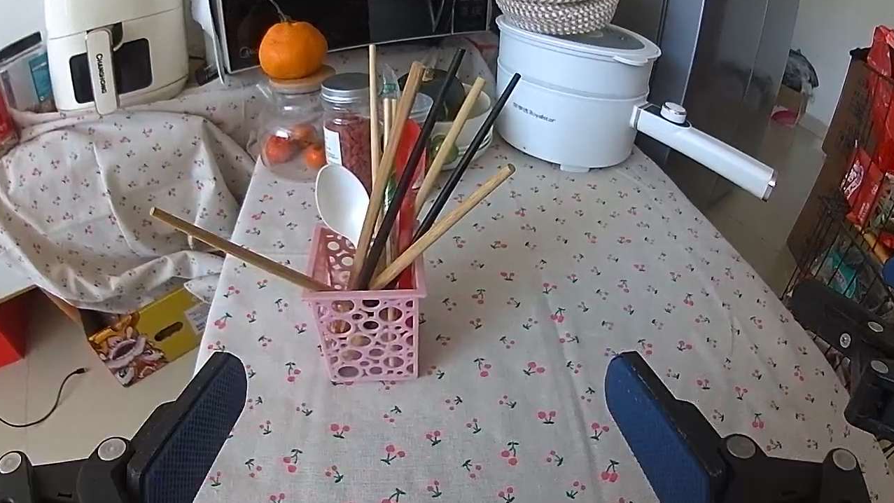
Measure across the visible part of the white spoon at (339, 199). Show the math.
Physical size ≈ 4.4 cm
Opposite edges: (332, 230), (347, 169)
Size in pixels = √((347 - 332)² + (230 - 169)²) = 63 px
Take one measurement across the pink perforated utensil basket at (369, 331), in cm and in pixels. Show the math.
Physical size ≈ 7.3 cm
Opposite edges: (305, 301), (420, 312)
Size in pixels = √((420 - 305)² + (312 - 301)²) = 116 px
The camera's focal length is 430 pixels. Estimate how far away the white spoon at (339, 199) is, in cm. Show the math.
Distance = focal length · physical size / size in pixels = 430 · 4.4 / 63 = 30.0 cm
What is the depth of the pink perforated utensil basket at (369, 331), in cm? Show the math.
Distance = focal length · physical size / size in pixels = 430 · 7.3 / 116 = 27.1 cm
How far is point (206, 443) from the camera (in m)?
0.082
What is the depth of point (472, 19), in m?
0.685
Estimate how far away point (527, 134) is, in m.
0.561
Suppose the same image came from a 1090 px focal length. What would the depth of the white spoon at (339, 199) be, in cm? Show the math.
Distance = focal length · physical size / size in pixels = 1090 · 4.4 / 63 = 76.1 cm
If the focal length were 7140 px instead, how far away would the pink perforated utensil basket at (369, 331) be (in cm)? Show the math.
Distance = focal length · physical size / size in pixels = 7140 · 7.3 / 116 = 449.3 cm
